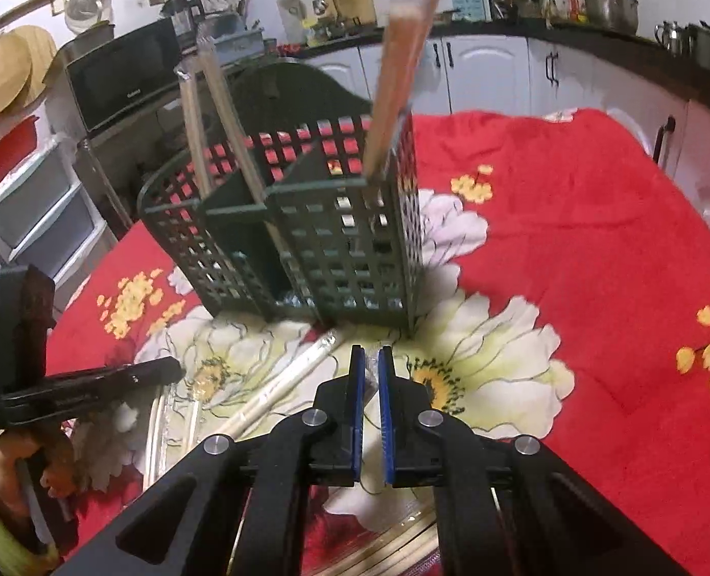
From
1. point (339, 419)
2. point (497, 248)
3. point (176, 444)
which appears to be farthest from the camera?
point (497, 248)

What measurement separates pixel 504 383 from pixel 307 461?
4.83 inches

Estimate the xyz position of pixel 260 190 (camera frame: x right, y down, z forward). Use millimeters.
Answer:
(-63, -64, 193)

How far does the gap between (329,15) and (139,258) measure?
1909 mm

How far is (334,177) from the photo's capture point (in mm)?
202

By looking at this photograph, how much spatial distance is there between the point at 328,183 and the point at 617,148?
0.391m

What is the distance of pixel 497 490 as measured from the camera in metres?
0.061

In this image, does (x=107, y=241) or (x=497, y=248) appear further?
(x=107, y=241)

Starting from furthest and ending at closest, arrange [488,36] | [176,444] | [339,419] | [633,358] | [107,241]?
[488,36], [107,241], [176,444], [633,358], [339,419]

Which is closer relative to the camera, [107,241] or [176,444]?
[176,444]

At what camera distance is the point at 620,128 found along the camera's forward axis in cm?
28.1

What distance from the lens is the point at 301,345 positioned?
202 mm

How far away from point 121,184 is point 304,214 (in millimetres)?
1358

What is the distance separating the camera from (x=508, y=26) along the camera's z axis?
2.979ft

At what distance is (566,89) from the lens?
2.130 feet

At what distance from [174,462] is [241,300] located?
129mm

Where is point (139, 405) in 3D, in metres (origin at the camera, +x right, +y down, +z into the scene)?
(-0.172, 0.094, 0.193)

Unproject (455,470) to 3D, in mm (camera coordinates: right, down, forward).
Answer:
(22, 41, 59)

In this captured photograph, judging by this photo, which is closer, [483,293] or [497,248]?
[483,293]

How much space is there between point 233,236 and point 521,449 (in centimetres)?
17.5

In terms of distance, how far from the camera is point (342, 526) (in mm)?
120

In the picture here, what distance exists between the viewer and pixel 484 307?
0.184m

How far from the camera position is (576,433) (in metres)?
0.116
